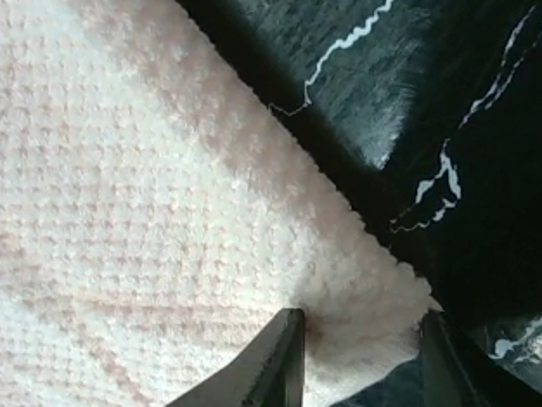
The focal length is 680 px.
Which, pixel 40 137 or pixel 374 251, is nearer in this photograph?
pixel 374 251

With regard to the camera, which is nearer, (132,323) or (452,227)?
(452,227)

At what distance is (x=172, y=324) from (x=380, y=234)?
0.193ft

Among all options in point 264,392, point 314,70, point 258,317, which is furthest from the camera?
point 258,317

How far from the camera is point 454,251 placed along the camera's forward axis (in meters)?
0.137

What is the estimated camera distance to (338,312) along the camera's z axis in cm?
14.6

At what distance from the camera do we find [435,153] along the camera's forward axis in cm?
12.9

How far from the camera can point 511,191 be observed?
0.125 m

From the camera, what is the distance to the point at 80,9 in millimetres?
139

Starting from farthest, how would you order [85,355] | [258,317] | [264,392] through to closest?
[85,355], [258,317], [264,392]

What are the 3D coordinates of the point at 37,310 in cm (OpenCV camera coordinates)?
(-6.1, 2.9, 18.9)

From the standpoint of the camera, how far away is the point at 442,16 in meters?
0.117

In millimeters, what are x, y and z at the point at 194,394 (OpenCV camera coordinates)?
(-11, 27, 97)

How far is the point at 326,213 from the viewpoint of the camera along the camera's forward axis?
0.139 metres

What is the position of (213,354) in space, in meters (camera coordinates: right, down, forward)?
(-0.014, 0.037, 0.170)

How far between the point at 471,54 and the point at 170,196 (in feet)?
0.235

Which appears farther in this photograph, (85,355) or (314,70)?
(85,355)

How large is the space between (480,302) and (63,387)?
4.86 inches

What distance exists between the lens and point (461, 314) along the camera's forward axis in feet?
0.470

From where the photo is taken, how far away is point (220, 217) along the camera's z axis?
149mm

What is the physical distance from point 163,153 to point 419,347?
2.73 inches

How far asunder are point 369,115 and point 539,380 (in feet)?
0.228

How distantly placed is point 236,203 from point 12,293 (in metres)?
0.078
